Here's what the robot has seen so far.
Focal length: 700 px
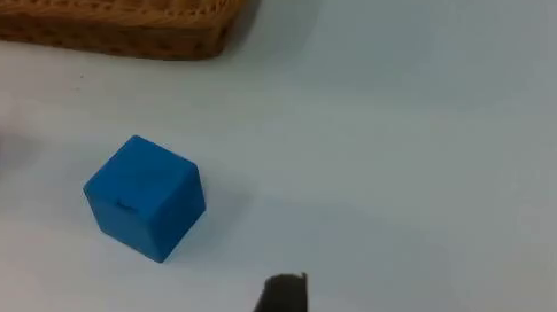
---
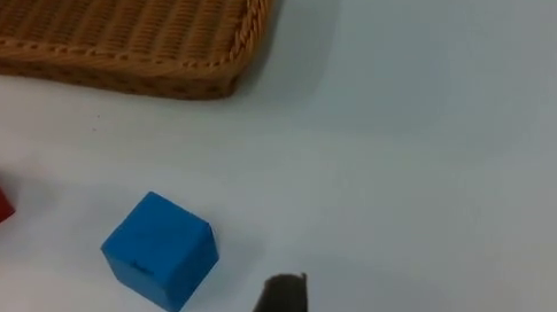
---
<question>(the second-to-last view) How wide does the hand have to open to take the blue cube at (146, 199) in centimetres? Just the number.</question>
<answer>6.8</answer>
